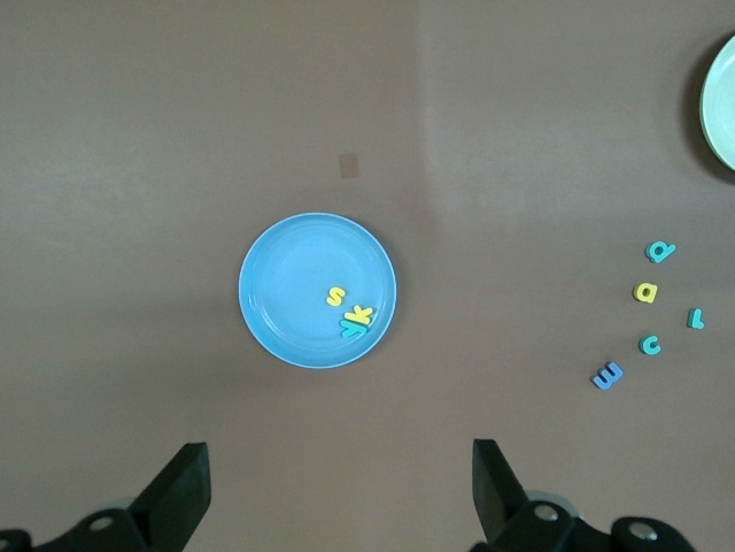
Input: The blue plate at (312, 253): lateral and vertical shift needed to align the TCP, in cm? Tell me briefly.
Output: Needs 6.5 centimetres left and 6.1 centimetres up to point at the blue plate at (312, 253).
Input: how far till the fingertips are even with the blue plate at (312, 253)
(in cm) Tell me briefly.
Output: Around 41.2 centimetres to go.
